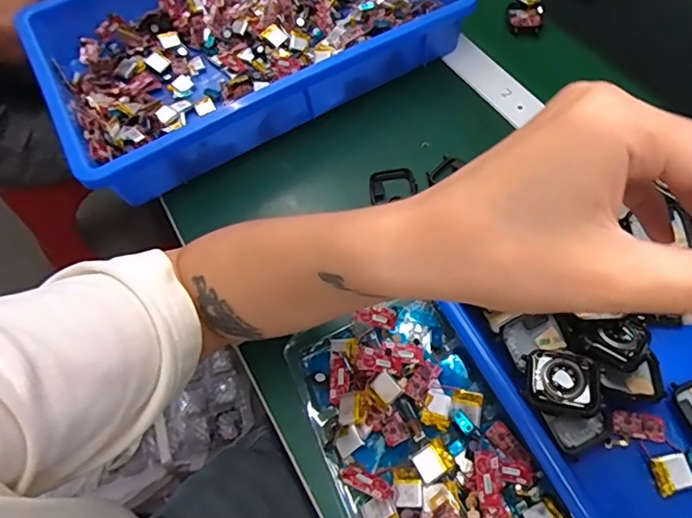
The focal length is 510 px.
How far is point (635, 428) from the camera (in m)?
0.303
